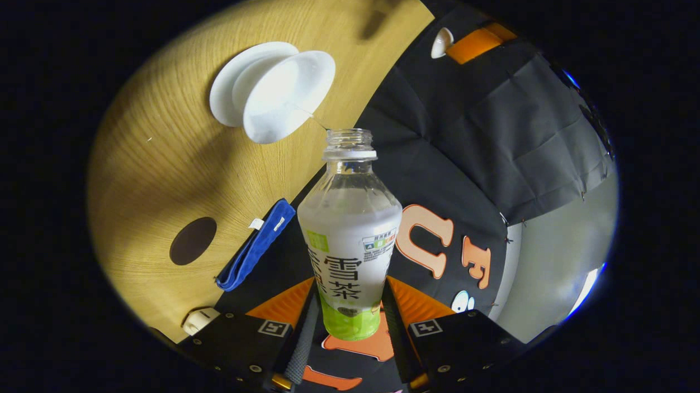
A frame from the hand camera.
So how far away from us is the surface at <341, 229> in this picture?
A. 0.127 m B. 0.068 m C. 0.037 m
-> B
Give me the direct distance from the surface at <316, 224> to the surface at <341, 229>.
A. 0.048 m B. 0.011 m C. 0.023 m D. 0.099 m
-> B
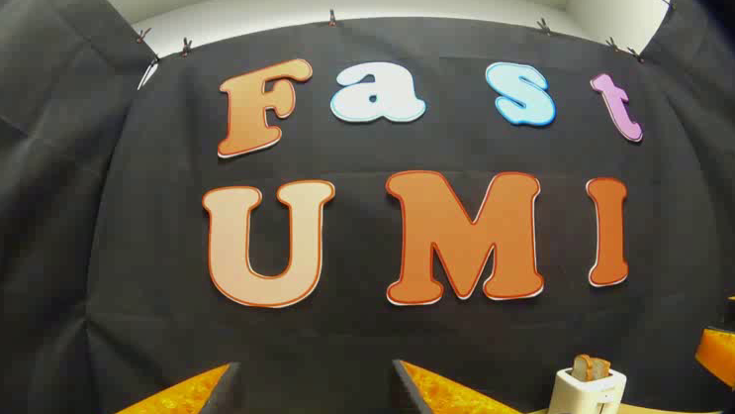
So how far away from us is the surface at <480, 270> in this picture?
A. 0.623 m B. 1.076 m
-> A
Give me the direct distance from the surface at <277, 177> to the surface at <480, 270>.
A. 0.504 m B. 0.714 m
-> A
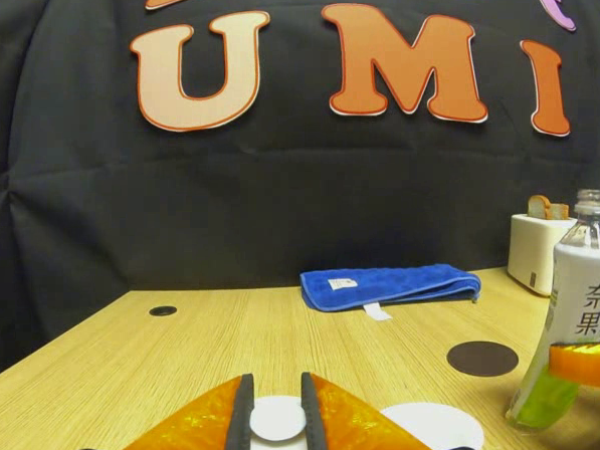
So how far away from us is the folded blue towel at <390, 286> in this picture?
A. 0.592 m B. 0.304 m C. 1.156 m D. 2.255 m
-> A
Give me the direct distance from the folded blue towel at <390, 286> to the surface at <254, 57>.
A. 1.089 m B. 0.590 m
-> B
